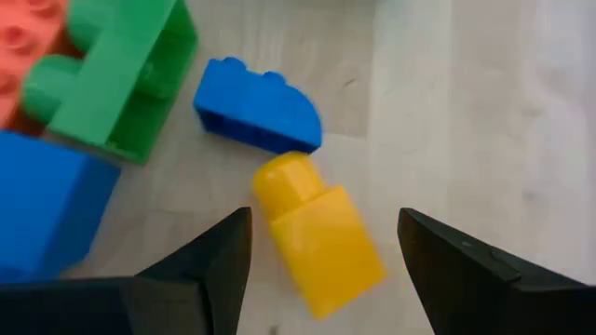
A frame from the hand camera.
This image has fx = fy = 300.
fingertip advance needed to reach the small blue brick seen at x=253, y=110	10 mm
fingertip advance needed to reach the orange brick seen at x=33, y=38	19 mm
the small blue brick seen at x=253, y=110 horizontal side vs hand	left
the orange brick seen at x=33, y=38 left/right of gripper	left
tool-frame up/down offset to the orange brick seen at x=33, y=38	62 mm up
